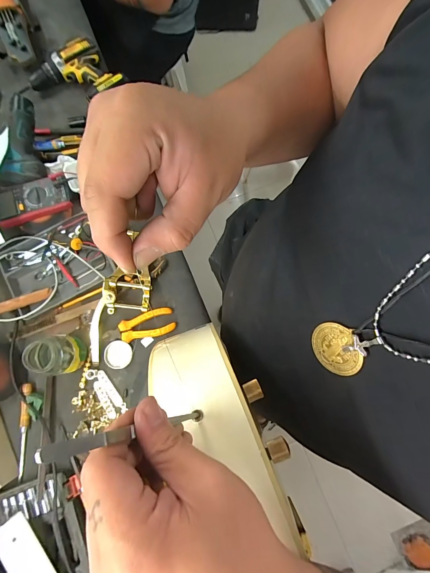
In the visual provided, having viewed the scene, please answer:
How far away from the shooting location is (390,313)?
0.19 metres

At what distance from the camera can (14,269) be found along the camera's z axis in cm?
64.2

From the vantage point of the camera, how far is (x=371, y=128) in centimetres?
18.6

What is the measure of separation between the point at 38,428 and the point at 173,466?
0.60 m

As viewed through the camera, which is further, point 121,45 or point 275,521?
point 121,45

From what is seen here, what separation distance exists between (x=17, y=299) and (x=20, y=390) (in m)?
0.19

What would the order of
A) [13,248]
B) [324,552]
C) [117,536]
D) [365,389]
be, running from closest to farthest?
[117,536] < [365,389] < [13,248] < [324,552]

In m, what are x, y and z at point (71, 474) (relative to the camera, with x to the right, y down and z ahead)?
(-0.280, 0.367, 0.563)

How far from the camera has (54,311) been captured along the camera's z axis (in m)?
0.64

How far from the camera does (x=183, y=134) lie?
5.85 inches

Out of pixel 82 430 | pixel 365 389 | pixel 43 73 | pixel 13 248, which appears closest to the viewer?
pixel 365 389

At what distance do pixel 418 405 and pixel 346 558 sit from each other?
1.50 metres

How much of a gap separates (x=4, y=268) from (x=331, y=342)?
70.5 cm

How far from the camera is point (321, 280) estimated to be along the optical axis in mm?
236

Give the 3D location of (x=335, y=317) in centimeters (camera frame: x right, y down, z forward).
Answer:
(9.6, 2.5, 23.0)

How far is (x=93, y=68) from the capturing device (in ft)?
2.40

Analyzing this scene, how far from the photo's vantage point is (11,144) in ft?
2.17

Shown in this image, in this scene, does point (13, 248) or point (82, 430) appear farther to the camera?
point (13, 248)

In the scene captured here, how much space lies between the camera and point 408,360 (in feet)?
0.60

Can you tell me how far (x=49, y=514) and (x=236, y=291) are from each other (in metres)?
0.58

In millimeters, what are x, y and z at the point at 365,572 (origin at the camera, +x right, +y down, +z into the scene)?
(608, 1153, 1161)

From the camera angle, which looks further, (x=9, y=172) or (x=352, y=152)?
(x=9, y=172)

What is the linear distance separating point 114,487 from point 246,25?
224.6 cm
